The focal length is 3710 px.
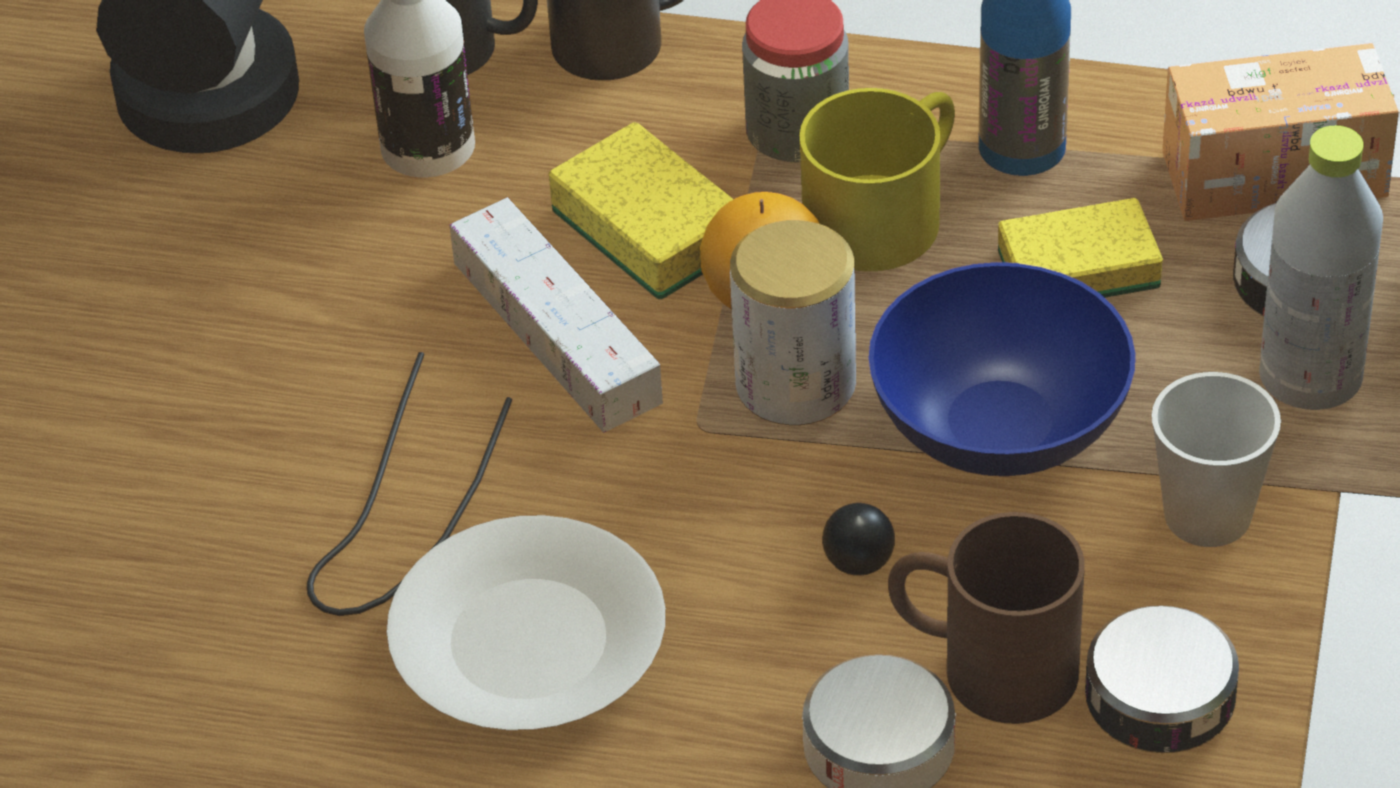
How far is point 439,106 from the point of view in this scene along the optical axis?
2390 mm

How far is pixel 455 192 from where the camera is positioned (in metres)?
2.420

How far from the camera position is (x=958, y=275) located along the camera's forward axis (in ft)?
7.439

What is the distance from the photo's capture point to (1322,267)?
2166mm

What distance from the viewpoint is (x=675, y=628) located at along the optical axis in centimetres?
215.7

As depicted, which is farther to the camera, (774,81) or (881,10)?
(881,10)

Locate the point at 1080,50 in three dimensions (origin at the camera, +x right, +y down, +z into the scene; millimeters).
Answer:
(370, -334, 3609)

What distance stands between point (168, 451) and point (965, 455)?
49.1cm

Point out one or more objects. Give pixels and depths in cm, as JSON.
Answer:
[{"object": "can", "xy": [793, 322], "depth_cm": 219.3}]

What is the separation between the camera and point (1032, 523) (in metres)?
2.081

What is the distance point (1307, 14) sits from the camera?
11.913 ft

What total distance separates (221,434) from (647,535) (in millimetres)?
278

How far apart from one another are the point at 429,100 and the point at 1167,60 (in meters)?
1.369

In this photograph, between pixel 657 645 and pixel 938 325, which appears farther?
pixel 938 325

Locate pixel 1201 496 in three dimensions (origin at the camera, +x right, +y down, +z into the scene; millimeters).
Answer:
(289, 59, 2143)

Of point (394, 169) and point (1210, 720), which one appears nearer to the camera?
point (1210, 720)

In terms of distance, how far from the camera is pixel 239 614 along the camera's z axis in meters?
2.179

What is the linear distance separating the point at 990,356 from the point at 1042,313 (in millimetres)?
42
